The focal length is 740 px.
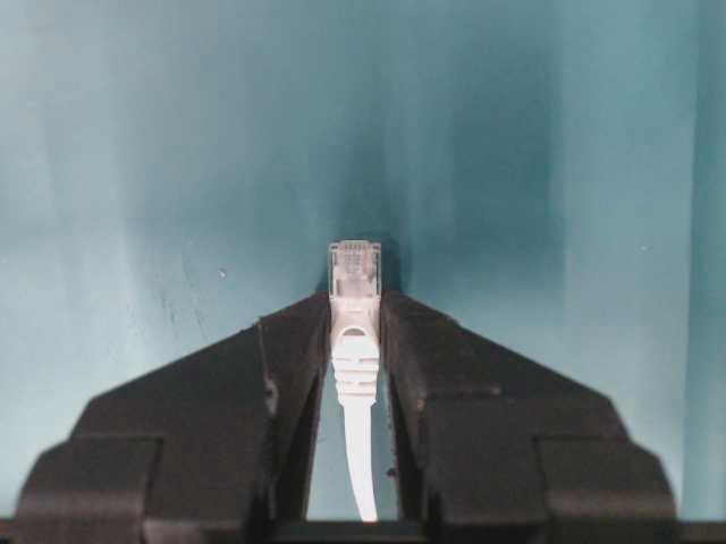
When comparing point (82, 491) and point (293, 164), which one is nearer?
point (82, 491)

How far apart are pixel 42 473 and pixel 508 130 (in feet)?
0.390

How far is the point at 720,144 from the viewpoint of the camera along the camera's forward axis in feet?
0.509

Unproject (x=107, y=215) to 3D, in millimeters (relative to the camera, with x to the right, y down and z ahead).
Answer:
(-58, -15, 171)

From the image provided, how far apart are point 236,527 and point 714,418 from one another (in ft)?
0.449

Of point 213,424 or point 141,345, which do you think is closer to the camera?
point 213,424

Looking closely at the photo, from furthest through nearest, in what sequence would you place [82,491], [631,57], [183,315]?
[183,315] → [631,57] → [82,491]

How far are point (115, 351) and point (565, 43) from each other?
0.407 feet

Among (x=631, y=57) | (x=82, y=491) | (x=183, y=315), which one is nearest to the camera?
(x=82, y=491)

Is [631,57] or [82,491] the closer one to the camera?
[82,491]

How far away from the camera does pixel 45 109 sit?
6.58 inches

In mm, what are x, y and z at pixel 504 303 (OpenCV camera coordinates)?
(33, 5, 167)

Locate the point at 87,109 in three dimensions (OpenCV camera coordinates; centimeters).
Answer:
(-6.1, -3.9, 16.6)

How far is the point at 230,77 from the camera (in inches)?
6.37

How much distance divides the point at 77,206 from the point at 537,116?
106 mm

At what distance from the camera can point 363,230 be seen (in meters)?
0.166

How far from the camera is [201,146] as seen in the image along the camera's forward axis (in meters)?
0.166

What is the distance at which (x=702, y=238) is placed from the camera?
0.524 feet

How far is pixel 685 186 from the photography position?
0.158 m

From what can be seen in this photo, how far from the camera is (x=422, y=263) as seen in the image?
0.166 m

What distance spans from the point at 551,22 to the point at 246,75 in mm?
66

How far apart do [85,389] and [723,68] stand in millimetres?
161

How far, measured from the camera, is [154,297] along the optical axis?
6.83 inches
